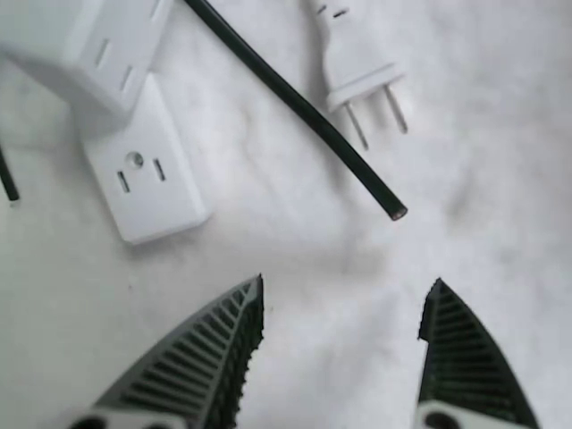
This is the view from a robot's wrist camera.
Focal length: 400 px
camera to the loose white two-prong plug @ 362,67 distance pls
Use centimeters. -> about 11.9 centimetres
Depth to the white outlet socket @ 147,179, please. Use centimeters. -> about 12.3 centimetres
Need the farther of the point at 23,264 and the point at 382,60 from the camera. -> the point at 23,264
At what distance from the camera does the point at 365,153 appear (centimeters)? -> about 13.3 centimetres
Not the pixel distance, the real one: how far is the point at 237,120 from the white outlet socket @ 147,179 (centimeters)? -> about 3.6 centimetres
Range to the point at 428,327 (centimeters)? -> about 10.1 centimetres
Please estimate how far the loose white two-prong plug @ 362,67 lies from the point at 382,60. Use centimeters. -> about 0.7 centimetres
